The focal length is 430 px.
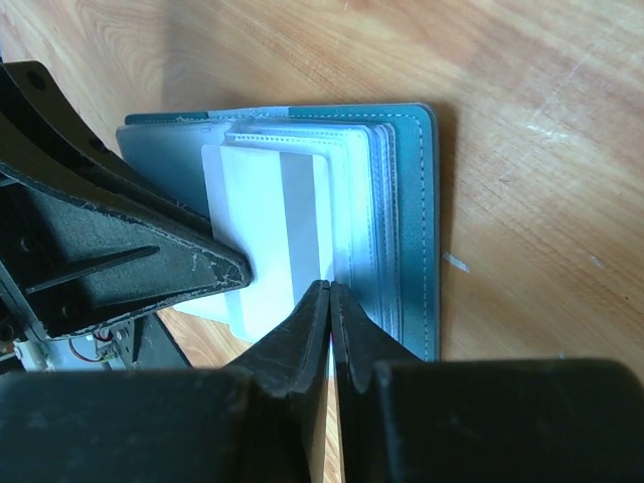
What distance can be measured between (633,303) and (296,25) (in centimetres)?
13.1

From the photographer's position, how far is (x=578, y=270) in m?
0.103

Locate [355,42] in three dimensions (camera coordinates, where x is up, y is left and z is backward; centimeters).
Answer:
(6.2, -1.1, -13.3)

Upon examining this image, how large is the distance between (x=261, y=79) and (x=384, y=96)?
0.203 feet

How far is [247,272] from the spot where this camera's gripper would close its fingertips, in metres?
0.033

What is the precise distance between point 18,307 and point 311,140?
0.126 m

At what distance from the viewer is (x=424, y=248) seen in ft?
0.413

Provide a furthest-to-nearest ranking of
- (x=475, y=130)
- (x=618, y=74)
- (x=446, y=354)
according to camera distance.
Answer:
1. (x=446, y=354)
2. (x=475, y=130)
3. (x=618, y=74)

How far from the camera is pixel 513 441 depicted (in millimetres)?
30

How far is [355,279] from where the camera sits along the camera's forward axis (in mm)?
143

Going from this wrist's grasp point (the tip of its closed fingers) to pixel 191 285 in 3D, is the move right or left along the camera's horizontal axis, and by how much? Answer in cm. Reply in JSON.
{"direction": "left", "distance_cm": 4.9}

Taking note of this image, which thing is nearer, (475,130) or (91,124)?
(475,130)

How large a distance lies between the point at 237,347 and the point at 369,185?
158 mm

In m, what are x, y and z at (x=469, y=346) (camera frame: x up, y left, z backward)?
(-0.033, -0.046, -0.132)

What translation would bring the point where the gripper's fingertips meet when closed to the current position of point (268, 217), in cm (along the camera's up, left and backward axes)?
(2.6, 1.8, -0.7)

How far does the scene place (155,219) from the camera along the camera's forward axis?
6.34 inches

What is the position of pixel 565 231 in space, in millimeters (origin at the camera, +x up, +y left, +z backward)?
(2, -59, -103)

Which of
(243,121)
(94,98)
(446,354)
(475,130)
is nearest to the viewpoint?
(475,130)

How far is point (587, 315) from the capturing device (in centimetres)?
10.4

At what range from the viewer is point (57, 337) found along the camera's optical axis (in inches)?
6.62

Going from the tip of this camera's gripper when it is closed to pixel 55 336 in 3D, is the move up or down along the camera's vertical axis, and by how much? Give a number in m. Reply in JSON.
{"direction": "down", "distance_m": 0.019}

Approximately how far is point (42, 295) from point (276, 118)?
110 millimetres

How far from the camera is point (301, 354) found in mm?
83

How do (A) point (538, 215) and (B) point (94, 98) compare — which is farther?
(B) point (94, 98)

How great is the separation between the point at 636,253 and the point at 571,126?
0.032 metres

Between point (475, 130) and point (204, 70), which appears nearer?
point (475, 130)

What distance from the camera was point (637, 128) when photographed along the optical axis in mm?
87
